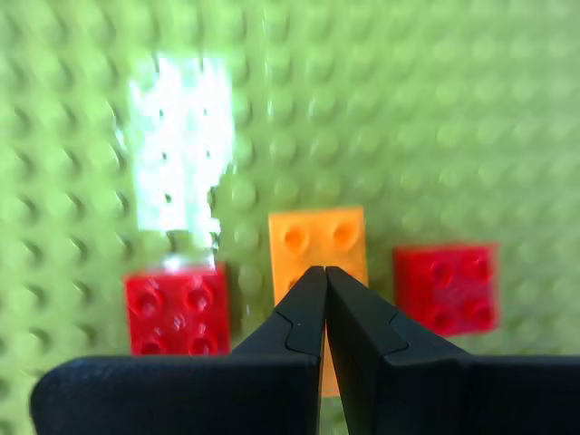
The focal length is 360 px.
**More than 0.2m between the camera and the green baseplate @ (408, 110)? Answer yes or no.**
no

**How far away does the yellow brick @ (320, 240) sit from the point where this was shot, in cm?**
11.8cm

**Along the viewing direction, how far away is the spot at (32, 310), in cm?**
13.4cm

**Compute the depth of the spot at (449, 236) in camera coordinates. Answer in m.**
0.149m

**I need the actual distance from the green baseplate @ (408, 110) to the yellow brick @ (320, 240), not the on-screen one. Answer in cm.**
6.8cm

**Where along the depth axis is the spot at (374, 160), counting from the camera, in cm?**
14.4cm

